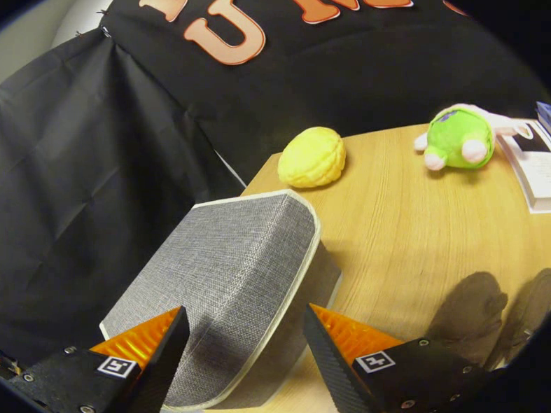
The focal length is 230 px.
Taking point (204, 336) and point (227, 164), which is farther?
point (227, 164)

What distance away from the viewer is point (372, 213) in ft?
1.251

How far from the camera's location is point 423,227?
300 mm

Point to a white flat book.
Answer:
[543, 171]

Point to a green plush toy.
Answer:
(459,139)

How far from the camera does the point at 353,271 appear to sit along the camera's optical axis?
314 millimetres

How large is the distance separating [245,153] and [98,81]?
2.867ft

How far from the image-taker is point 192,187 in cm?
99.7

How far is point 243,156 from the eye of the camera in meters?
1.068

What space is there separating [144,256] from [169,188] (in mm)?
359

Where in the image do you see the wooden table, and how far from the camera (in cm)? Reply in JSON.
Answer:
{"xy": [421, 234], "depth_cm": 29.5}

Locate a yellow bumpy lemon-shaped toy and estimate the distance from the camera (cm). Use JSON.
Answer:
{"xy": [312, 157], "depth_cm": 46.4}

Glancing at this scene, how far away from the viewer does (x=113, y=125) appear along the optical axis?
29.41 inches

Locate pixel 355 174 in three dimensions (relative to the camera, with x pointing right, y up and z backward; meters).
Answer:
(0.180, 0.082, -0.490)

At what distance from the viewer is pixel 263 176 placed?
74.3 cm

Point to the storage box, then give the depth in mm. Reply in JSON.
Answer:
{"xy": [239, 283], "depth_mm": 165}

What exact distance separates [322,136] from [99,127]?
90.3 centimetres

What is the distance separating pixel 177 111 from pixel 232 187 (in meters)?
0.511

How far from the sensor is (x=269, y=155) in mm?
994

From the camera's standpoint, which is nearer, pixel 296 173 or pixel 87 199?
pixel 296 173

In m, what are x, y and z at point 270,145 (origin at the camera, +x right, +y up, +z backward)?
(-0.016, 0.299, -0.947)

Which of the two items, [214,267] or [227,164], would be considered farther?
[227,164]
